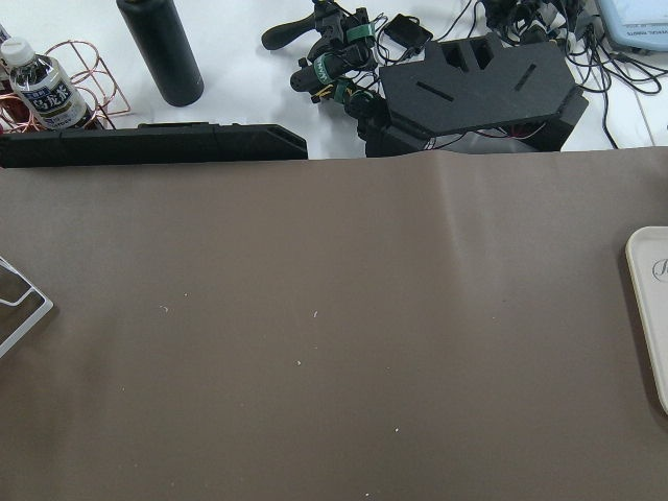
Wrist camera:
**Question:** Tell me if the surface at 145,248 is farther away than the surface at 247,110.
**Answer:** No

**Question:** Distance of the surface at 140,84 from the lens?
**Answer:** It's 79.2 cm away.

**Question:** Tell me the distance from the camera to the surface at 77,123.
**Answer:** Somewhere near 63.7 cm.

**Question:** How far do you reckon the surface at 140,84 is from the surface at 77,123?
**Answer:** About 18.9 cm apart.

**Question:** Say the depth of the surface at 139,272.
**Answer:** Around 55.5 cm.

